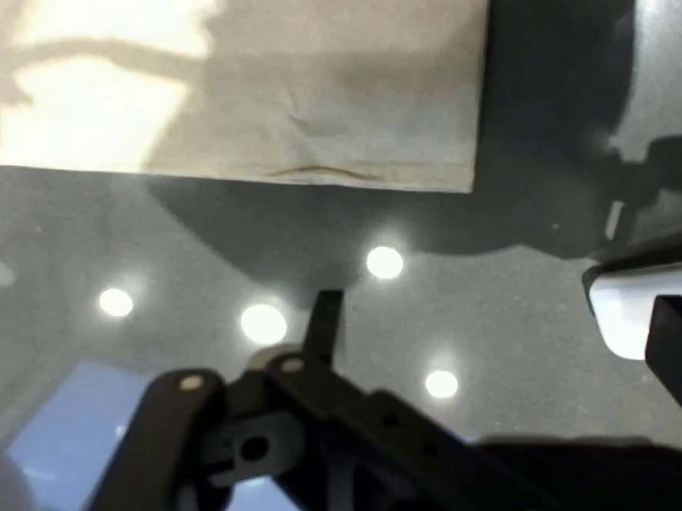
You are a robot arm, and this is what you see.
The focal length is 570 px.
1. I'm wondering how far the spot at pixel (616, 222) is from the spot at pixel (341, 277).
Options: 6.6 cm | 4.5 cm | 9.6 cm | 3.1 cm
9.6 cm
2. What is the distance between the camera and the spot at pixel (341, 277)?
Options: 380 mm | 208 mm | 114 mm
208 mm
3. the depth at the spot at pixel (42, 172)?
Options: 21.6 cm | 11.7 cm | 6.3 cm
21.6 cm
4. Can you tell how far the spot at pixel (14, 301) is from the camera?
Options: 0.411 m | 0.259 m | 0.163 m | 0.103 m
0.259 m
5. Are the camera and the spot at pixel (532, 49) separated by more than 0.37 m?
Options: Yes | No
No
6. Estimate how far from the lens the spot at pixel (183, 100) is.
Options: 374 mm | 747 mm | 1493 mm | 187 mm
187 mm
